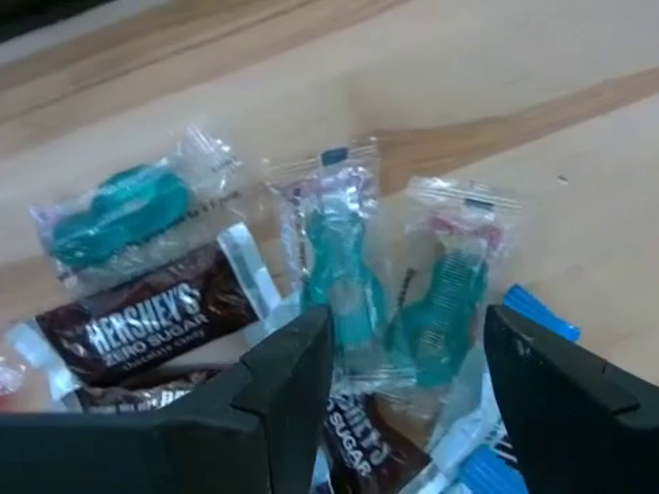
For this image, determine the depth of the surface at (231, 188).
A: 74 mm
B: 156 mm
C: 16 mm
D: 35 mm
B

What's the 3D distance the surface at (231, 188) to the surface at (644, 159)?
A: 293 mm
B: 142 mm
B

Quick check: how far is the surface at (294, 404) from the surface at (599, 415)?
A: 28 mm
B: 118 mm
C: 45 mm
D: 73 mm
C

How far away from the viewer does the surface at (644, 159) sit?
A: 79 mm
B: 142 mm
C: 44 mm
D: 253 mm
B

